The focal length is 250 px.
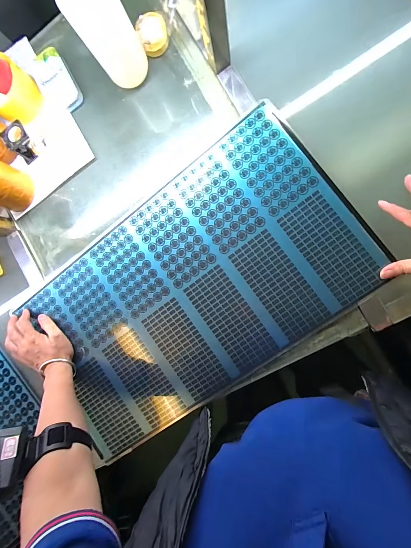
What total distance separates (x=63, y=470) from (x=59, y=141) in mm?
544

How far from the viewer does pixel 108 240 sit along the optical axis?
1.503 feet

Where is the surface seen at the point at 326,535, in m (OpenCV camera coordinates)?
(0.071, 0.154, 0.145)

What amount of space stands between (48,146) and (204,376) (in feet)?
1.750

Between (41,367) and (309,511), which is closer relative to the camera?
(309,511)

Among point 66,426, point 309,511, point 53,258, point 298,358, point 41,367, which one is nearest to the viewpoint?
point 309,511

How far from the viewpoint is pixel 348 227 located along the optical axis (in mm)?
384

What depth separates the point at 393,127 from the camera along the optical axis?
17.97 inches

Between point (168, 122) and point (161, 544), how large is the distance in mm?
539

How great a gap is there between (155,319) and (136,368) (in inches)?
3.95

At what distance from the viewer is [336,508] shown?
0.155 m

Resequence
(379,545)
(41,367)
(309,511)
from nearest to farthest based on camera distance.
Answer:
(379,545) < (309,511) < (41,367)

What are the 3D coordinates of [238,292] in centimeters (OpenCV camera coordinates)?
(5.5, 3.1, 41.6)

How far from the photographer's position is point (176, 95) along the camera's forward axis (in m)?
0.439

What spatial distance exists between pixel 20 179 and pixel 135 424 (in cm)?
51.3

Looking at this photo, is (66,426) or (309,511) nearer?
(309,511)

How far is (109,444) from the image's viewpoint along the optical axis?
472mm

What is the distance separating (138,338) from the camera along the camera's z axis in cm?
45.6

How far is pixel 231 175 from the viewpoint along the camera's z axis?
1.364 feet

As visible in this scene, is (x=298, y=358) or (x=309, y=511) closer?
(x=309, y=511)

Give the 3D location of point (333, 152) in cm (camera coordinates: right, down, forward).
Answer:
(27.0, -25.7, 52.0)

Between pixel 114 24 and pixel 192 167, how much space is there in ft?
0.727

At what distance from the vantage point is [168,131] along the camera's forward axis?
445mm
